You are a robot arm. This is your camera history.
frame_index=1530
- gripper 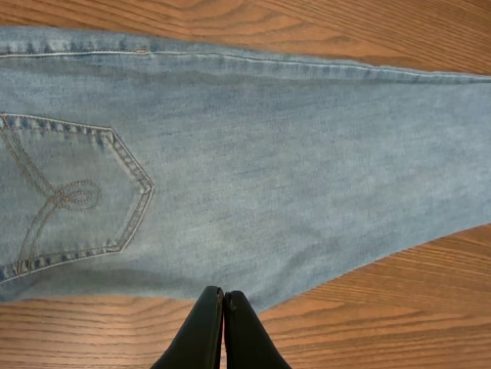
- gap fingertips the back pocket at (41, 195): 25.2 centimetres
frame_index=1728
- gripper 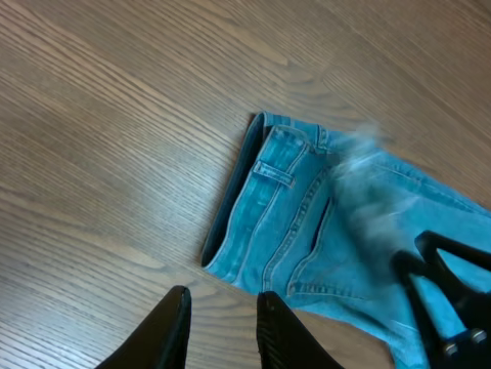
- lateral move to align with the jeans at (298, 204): 8.4 centimetres to the right
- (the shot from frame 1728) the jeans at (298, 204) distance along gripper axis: 26.6 centimetres
